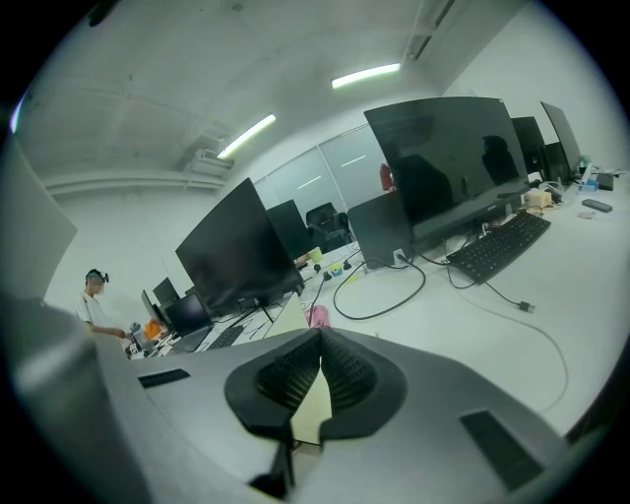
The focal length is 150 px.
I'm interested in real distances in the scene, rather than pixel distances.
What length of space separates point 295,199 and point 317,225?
175.0 cm

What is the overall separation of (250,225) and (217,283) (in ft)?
1.157

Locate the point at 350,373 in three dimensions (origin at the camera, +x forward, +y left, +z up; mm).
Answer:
(68, -18, -66)

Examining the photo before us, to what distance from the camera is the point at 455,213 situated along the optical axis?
1.071 feet

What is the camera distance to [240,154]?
2.944 meters

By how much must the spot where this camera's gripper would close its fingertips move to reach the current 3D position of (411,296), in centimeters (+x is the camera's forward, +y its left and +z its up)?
(23.2, -24.8, -5.8)

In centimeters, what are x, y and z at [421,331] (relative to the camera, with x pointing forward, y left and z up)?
(24.0, -20.5, -15.3)

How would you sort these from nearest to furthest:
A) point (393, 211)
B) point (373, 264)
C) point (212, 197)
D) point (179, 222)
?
point (393, 211) < point (373, 264) < point (179, 222) < point (212, 197)

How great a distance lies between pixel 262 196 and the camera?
123.91 inches

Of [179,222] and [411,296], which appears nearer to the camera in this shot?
[411,296]

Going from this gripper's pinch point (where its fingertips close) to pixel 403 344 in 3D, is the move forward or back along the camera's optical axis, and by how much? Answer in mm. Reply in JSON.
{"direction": "forward", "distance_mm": 131}

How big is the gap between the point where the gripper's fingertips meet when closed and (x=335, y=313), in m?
0.354

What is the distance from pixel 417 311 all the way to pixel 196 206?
3906mm

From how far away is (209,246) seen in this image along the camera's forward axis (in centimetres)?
52.9

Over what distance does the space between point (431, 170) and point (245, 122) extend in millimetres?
3891

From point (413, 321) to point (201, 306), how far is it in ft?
3.279

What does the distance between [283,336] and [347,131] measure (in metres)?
3.505

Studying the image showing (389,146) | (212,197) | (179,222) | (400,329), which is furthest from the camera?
(212,197)

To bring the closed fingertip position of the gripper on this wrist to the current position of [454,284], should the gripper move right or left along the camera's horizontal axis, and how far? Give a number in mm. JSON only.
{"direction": "right", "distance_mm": 346}

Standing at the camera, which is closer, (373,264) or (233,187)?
(373,264)

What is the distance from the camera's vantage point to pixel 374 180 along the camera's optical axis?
2650mm

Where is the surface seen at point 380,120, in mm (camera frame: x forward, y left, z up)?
(288, -159, 338)

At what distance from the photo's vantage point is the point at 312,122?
99.20 inches

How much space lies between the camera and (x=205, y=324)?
28.39 inches

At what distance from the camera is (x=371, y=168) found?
260.0cm

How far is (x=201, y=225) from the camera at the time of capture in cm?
50.7
